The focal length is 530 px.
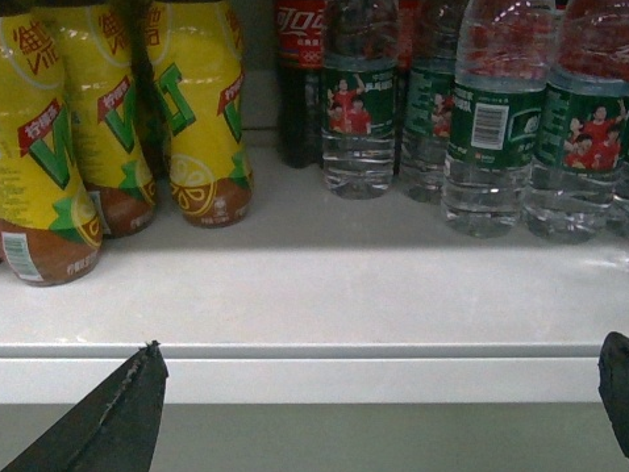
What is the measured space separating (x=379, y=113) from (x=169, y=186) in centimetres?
19.4

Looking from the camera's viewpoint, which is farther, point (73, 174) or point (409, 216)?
point (409, 216)

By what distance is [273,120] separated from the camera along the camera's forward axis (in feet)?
1.874

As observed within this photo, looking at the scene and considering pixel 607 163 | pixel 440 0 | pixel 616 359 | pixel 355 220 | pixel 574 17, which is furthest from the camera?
pixel 355 220

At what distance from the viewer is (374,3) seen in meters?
0.406

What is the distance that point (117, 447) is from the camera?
79mm

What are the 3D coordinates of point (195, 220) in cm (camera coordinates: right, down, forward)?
(-9.6, -1.2, 43.1)

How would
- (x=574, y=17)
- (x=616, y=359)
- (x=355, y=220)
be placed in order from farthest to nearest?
(x=355, y=220), (x=574, y=17), (x=616, y=359)

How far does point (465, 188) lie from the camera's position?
1.315 ft

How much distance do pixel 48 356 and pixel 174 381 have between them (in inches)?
3.05

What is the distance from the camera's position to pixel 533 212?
406mm

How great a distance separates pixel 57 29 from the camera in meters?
0.337

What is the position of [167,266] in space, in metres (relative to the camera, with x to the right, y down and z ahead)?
(-0.107, 0.022, 0.387)

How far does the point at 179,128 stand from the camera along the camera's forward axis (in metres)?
0.393

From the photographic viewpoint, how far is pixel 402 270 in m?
0.380

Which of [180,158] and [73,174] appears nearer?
[73,174]

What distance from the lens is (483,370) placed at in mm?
305

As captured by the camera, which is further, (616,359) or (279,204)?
(279,204)

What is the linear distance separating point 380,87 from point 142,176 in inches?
7.97

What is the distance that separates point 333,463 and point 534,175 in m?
0.330

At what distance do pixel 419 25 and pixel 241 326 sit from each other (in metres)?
0.268

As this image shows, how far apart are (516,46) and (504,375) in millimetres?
213

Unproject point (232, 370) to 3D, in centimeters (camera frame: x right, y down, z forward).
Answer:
(-4.8, 7.9, 30.9)
